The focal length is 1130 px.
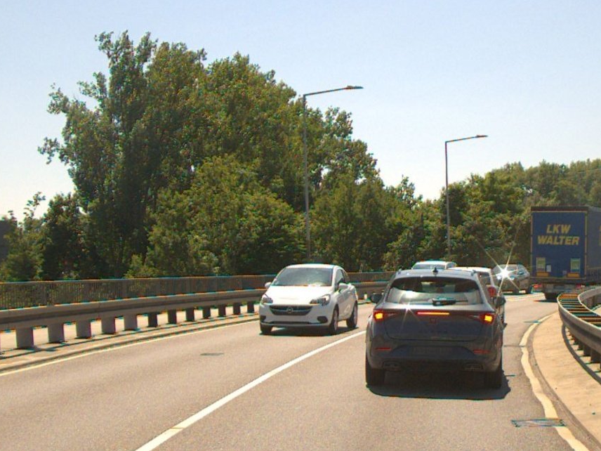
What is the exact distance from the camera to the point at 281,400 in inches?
503

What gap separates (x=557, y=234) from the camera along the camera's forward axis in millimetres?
49195

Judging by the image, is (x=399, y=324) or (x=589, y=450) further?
(x=399, y=324)

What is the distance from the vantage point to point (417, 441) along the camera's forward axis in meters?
9.62

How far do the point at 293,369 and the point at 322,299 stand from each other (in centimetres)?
862

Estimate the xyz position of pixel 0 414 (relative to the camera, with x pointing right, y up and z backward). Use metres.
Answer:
(-3.03, -1.83, -11.65)

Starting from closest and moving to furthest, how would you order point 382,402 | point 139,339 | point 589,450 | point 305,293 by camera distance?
point 589,450, point 382,402, point 139,339, point 305,293

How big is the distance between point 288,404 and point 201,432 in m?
2.40

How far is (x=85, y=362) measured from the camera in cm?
1784

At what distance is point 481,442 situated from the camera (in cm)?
961

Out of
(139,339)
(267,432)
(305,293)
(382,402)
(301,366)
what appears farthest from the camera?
(305,293)

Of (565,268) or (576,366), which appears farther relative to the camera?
(565,268)

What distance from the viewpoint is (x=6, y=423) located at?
10988 mm

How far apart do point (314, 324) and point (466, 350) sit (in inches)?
466

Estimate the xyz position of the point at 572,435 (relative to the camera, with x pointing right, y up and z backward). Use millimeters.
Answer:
(2396, -1766, -9824)

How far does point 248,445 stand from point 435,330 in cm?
411

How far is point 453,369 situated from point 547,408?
160cm

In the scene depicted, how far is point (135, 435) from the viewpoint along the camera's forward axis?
10088mm

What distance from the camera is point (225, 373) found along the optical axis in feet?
52.7

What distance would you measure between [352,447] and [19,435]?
3.10m

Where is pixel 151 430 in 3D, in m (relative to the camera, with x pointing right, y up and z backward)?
(-1.35, -1.78, -10.38)

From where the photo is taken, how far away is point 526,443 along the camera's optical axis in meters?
9.64

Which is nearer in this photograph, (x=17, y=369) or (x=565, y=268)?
(x=17, y=369)
